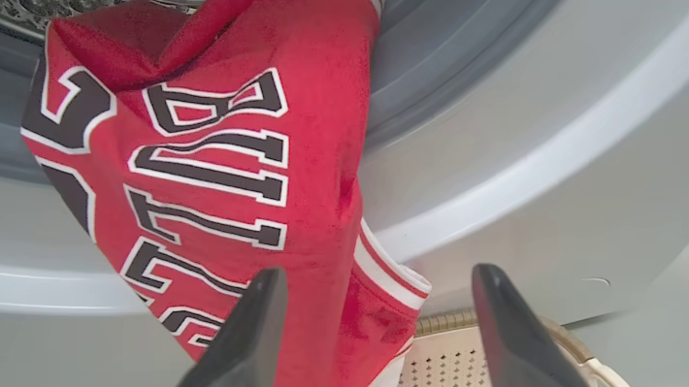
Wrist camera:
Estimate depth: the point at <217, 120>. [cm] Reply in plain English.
From where the picture was taken, the point at <217, 120> is about 17.2 centimeters away.

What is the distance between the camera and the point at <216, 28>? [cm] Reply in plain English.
The camera is separated from the point at <216, 28> by 21.4 centimeters.

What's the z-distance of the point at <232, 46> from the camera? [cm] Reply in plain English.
Seen from the camera, the point at <232, 46> lies at a depth of 20.1 centimeters.

